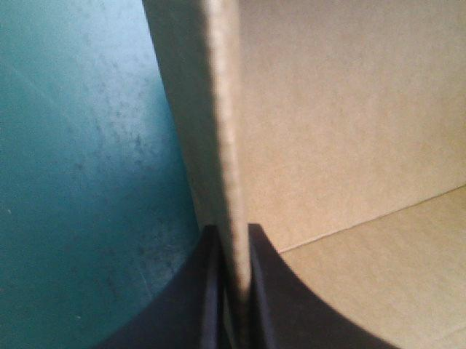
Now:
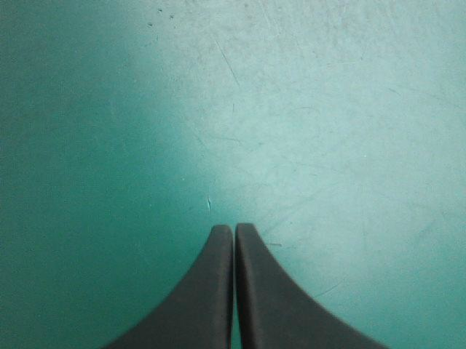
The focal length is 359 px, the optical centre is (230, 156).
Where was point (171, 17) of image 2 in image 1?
out of view
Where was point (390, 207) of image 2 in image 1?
out of view
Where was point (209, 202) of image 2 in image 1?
out of view
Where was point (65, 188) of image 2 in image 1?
out of view
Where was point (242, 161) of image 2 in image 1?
out of view
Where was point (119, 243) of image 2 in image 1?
out of view
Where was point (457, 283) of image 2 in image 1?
out of view
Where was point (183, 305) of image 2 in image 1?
on the gripper
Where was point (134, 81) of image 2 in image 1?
out of view
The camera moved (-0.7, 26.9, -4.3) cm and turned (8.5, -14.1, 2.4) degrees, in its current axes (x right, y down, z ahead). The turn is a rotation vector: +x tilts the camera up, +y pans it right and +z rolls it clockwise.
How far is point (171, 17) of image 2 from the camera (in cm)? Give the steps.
In image 1: out of view, so can't triangulate
Depth by eye ~ 26.2 cm
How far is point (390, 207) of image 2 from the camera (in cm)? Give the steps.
In image 1: out of view, so can't triangulate
Depth by eye ~ 23.6 cm
